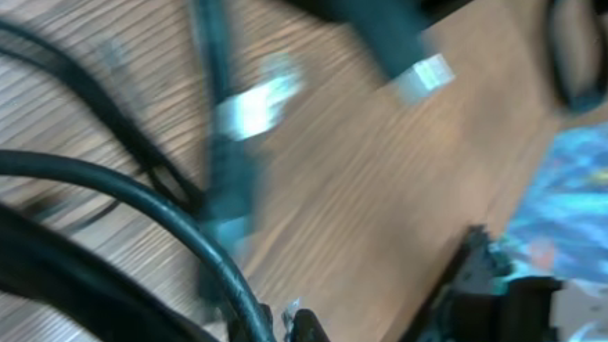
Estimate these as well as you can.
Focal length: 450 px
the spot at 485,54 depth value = 75.7 cm
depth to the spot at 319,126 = 50.0 cm
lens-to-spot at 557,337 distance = 40.2 cm
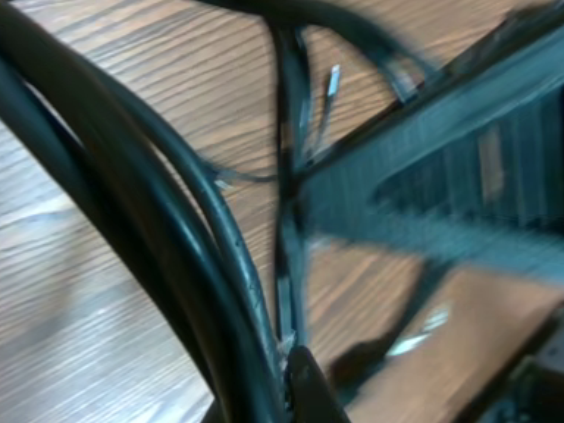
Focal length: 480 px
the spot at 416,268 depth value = 48.9 cm
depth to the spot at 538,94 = 9.4 cm
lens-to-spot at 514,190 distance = 10.2 cm
